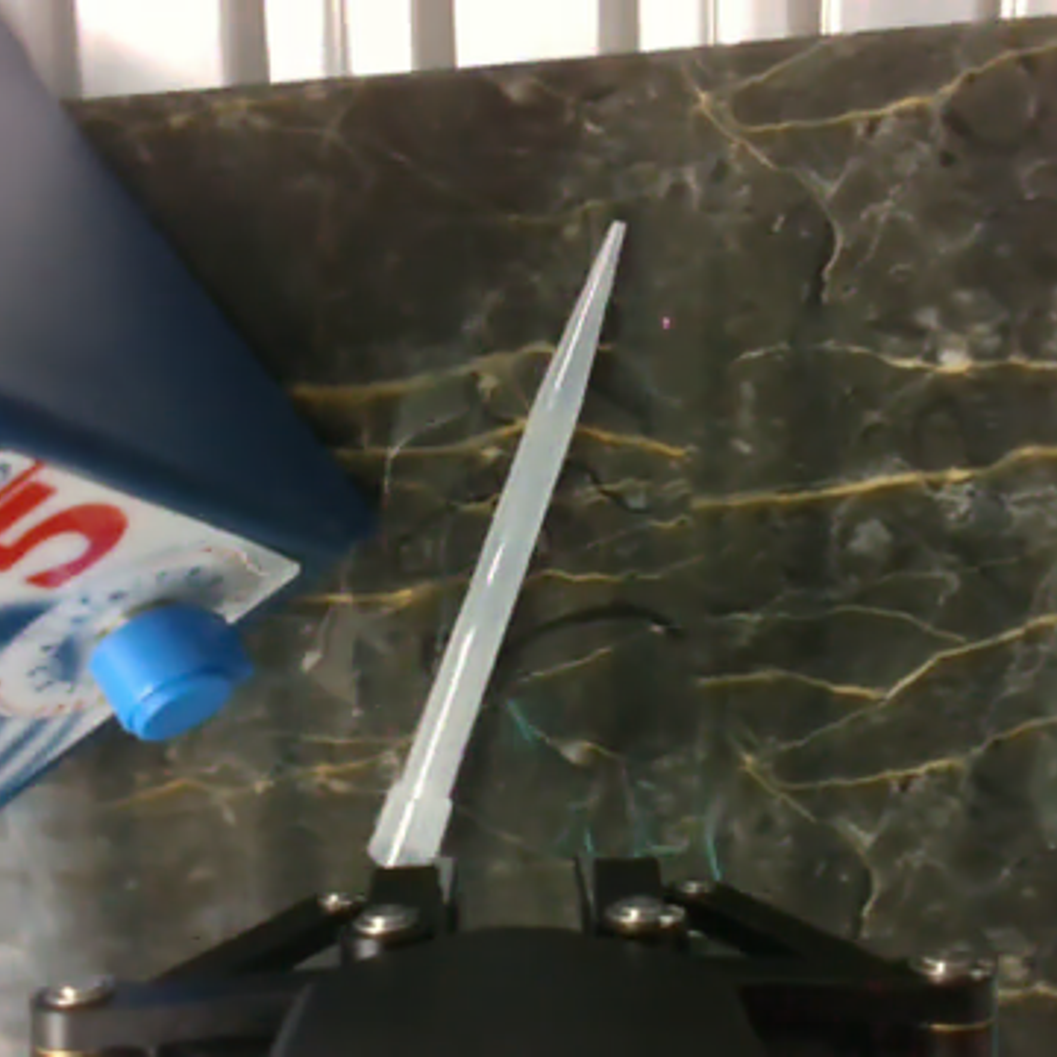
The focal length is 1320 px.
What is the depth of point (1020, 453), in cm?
29.5
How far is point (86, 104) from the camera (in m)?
0.281
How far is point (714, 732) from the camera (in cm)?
30.3
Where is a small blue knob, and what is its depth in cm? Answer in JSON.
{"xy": [171, 665], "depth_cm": 21.8}
